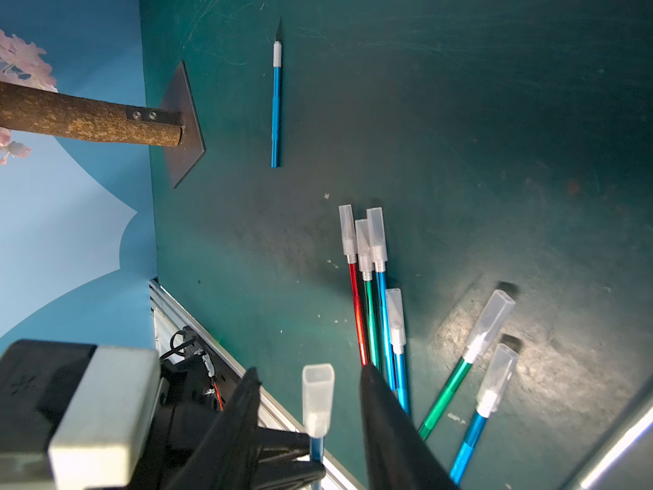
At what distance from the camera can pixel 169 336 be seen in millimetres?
597

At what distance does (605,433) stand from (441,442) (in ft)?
0.32

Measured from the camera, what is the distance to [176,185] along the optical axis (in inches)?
18.27

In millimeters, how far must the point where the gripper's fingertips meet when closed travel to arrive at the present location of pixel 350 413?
213

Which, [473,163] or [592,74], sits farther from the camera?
[473,163]

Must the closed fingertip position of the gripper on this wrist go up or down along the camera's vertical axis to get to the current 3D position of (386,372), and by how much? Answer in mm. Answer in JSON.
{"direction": "down", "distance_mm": 52}

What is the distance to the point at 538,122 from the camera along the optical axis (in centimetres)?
15.6

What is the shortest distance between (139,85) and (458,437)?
0.70 m

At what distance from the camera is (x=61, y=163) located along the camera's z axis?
1.556 ft

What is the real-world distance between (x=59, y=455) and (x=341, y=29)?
276 mm

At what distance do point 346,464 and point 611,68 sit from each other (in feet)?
1.14

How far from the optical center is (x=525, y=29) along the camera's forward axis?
0.499 feet

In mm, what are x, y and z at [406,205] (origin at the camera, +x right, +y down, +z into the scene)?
(58, -28, 210)

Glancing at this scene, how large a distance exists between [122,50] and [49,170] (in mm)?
252

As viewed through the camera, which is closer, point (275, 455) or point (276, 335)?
point (275, 455)

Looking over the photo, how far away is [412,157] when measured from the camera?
0.20 metres

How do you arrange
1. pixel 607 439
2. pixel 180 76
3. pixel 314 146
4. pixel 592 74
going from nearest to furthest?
1. pixel 592 74
2. pixel 607 439
3. pixel 314 146
4. pixel 180 76

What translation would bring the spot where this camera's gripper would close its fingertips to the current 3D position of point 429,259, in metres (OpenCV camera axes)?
(0.081, -0.036, 0.108)

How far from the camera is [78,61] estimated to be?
0.44 m

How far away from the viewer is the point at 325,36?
229 millimetres

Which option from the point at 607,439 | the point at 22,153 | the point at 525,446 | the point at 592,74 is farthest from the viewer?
the point at 22,153

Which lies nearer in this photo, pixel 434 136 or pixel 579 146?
pixel 579 146

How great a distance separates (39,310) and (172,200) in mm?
354

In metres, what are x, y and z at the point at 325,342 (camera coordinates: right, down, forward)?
(-0.003, 0.092, 0.286)

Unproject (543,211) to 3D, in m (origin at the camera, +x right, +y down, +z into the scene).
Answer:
(0.119, -0.018, 0.162)

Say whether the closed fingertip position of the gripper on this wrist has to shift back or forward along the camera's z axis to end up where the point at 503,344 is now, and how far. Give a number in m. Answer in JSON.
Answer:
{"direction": "forward", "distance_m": 0.088}

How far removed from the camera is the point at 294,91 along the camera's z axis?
0.852ft
